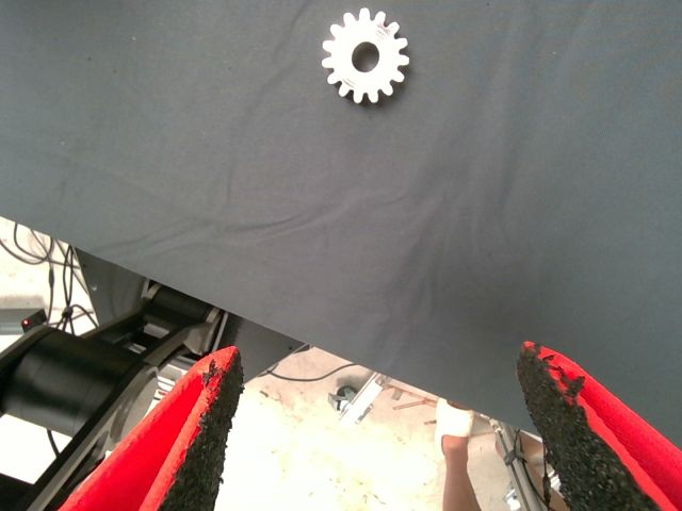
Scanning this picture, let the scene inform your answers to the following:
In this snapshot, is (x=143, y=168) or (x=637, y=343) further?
(x=637, y=343)

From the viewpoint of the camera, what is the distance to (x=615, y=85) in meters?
0.262

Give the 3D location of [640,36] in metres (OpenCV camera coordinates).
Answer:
(0.181, -0.132, 0.251)

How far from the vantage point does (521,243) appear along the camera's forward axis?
30.1 centimetres

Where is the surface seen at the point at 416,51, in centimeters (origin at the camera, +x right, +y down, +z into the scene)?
(4.4, -12.8, 26.1)

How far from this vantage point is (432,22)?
0.254 meters

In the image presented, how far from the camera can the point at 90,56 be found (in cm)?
27.4

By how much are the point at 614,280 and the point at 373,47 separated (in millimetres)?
244

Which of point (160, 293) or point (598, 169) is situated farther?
point (160, 293)

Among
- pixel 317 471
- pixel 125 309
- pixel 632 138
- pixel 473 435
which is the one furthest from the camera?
pixel 317 471

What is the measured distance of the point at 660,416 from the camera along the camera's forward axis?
0.335m

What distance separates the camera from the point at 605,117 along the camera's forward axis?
0.269 metres

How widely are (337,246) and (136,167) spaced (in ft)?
0.515

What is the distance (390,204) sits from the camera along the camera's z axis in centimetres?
29.7

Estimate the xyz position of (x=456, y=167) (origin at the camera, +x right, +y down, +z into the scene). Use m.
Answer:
(0.076, -0.058, 0.286)

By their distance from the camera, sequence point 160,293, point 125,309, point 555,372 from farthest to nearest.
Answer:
point 125,309 → point 160,293 → point 555,372

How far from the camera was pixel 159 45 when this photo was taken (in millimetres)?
269

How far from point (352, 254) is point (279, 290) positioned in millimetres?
65

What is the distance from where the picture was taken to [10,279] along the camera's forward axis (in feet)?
4.390

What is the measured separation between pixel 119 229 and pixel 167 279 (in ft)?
0.171

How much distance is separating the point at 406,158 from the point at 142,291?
35.60 inches

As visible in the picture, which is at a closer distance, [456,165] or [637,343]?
[456,165]

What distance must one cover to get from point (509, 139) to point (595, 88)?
0.060m
